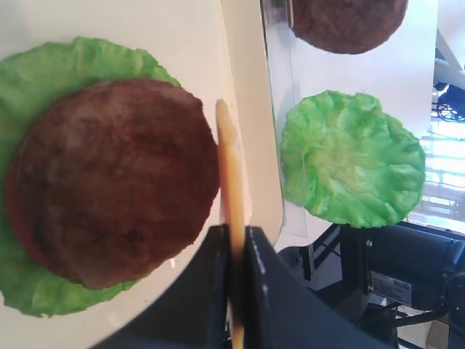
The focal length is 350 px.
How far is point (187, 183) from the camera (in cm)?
16.9
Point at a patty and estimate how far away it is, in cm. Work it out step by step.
Position in the image: (113, 182)
Edge pixels: (81, 91), (145, 275)
Apparent span = sqrt((145 - 81)^2 + (275 - 91)^2) = 195 px
Real span ≈ 8.4 cm
Depth = focal length * real span / apparent span = 350 * 8.4 / 195 = 15.1 cm
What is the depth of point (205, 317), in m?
0.068
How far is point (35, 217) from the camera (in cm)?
13.0
